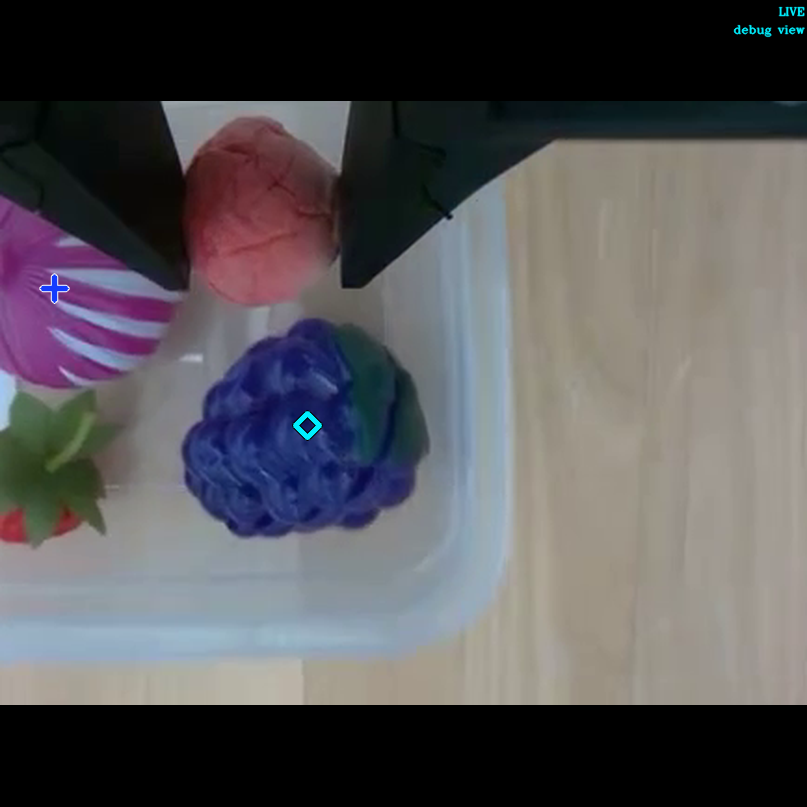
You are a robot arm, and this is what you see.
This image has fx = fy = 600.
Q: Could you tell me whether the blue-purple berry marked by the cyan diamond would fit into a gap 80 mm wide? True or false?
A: True.
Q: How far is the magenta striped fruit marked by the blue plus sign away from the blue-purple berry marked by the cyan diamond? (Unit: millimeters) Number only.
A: 62
